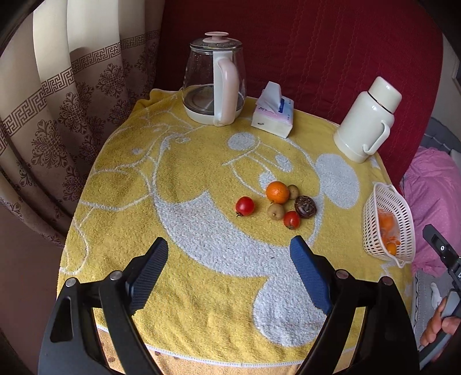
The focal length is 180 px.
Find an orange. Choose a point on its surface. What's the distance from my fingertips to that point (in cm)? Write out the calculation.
Where the fingertips would meet: pixel (228, 236), depth ≈ 13.1 cm
Orange: pixel (277, 193), depth ≈ 27.4 cm
Forward = object depth - fingertip depth = 27.4 - 13.1 = 14.3 cm
Right of the fingertips ≈ 7.7 cm
Down from the fingertips ≈ -3.0 cm
Straight-line distance = sqrt(forward^2 + right^2 + down^2) = sqrt(14.3^2 + 7.7^2 + (-3.0)^2) = 16.5 cm
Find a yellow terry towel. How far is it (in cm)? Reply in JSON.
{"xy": [229, 303], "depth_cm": 20.7}
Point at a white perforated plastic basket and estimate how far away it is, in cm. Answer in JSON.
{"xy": [373, 241], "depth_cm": 22.5}
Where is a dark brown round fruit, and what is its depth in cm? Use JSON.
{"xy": [304, 204], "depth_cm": 28.0}
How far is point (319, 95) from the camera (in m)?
0.717
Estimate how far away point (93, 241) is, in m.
0.214
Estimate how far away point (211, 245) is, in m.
0.249
